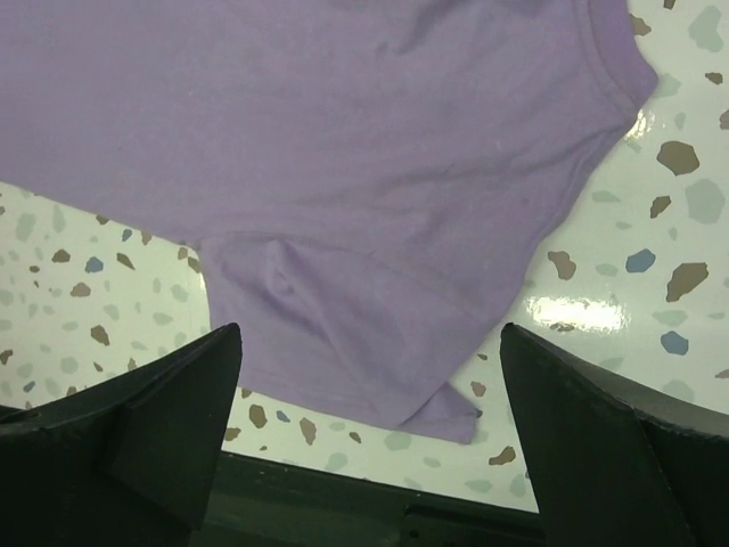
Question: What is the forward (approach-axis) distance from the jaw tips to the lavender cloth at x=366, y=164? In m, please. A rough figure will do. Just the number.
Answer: 0.15

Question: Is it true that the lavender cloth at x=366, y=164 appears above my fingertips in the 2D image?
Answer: yes

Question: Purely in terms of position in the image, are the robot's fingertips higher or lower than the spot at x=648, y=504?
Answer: higher

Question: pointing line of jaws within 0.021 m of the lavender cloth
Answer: no

